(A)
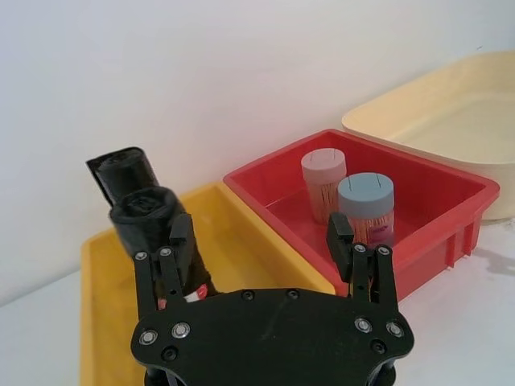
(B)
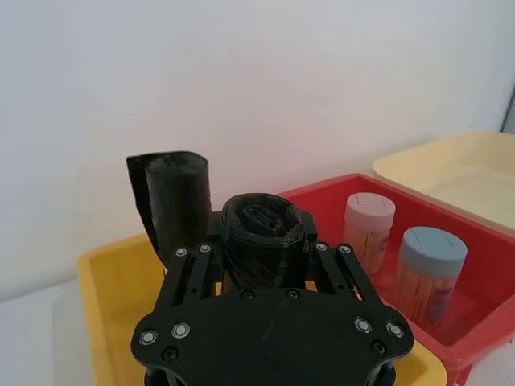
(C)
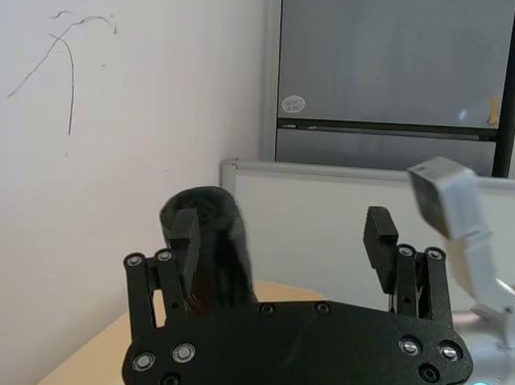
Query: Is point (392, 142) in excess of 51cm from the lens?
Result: yes
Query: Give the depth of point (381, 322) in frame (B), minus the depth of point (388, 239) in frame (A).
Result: -20.1cm
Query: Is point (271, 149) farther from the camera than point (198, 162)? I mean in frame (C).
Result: yes
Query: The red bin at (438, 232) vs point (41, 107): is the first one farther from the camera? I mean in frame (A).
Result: no
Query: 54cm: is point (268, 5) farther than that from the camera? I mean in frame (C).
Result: yes
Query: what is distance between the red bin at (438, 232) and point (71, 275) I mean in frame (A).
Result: approximately 43.1cm
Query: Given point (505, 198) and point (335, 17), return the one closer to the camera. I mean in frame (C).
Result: point (505, 198)
